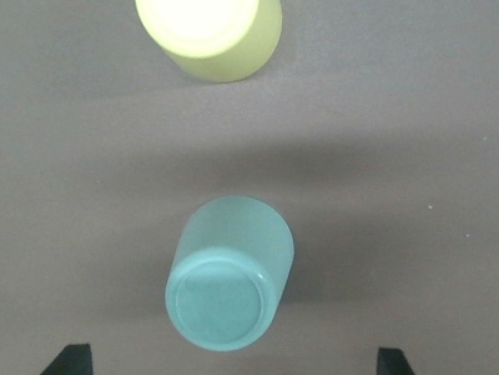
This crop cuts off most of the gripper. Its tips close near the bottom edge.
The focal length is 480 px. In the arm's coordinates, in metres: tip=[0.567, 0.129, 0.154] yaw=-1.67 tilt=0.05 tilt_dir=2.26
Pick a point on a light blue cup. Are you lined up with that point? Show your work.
Light blue cup: pixel (233, 256)
Where the gripper would land: (253, 281)
Gap right in the image ~ -0.009 m
Gap up in the image ~ 0.011 m
Image right, in the arm's axes = (cos(yaw), sin(yaw)) = (cos(-1.67), sin(-1.67)) = (-0.099, -0.995)
Image up, in the arm's axes = (-sin(yaw), cos(yaw)) = (0.995, -0.099)
Move = gap right * image right + gap up * image up = -0.009 * (-0.099, -0.995) + 0.011 * (0.995, -0.099) = (0.012, 0.008) m
Goal = tip + move = (0.567, 0.129) + (0.012, 0.008) = (0.579, 0.137) m
Distance to move = sqrt(0.012**2 + 0.008**2) = 0.014 m
Lined up (within 0.02 m)? 0.014 < 0.02, so yes
